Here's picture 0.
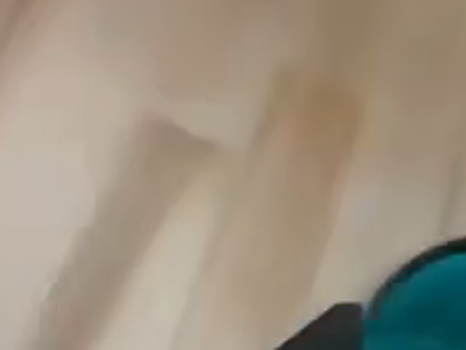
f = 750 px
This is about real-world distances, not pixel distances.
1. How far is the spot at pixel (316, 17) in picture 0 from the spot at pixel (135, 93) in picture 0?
roughly 9.3 centimeters
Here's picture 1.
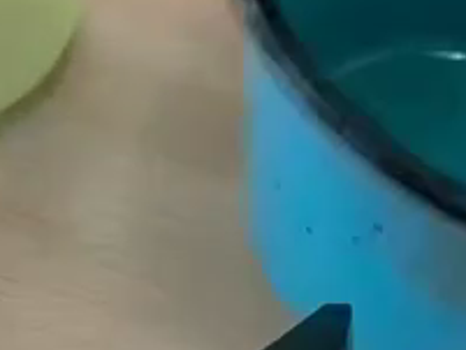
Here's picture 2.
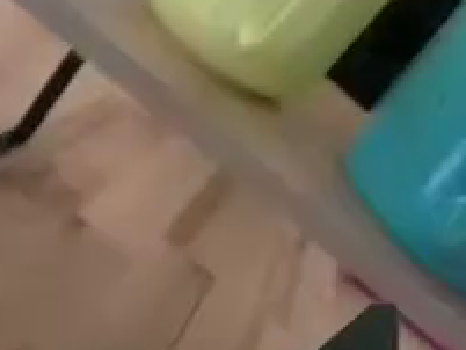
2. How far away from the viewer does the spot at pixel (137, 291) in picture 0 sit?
roughly 28.9 centimeters
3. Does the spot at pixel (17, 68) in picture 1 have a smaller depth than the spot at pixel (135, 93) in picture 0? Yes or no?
yes
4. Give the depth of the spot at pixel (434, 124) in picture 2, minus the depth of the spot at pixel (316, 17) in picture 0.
-5.7 centimeters
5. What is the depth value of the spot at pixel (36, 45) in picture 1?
roughly 17.7 centimeters
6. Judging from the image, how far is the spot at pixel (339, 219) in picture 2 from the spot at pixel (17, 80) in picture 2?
roughly 31.5 centimeters
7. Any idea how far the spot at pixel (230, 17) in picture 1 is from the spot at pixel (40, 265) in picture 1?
roughly 8.5 centimeters
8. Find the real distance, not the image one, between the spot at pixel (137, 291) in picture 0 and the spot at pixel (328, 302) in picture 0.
roughly 7.4 centimeters
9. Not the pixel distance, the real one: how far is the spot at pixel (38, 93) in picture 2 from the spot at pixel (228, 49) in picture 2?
roughly 26.2 centimeters
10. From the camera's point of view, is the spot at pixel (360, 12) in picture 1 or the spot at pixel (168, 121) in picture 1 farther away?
the spot at pixel (168, 121) in picture 1
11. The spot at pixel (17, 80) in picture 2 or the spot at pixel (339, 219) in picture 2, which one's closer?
the spot at pixel (339, 219) in picture 2
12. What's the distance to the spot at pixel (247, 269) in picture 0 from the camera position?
roughly 30.1 centimeters
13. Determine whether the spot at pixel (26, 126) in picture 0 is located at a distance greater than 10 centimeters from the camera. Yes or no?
yes
